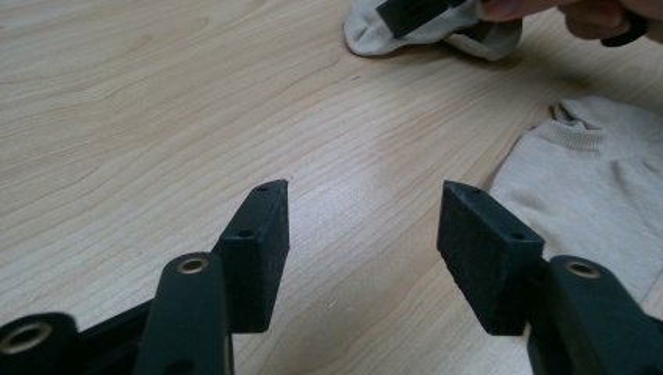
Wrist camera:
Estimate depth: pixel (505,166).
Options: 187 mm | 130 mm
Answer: 187 mm
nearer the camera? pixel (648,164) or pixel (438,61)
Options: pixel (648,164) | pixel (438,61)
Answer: pixel (648,164)
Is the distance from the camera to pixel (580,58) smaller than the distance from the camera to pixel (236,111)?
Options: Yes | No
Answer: No
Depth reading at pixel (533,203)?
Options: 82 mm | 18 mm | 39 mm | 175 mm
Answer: 175 mm
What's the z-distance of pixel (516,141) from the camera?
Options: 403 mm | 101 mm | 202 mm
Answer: 202 mm
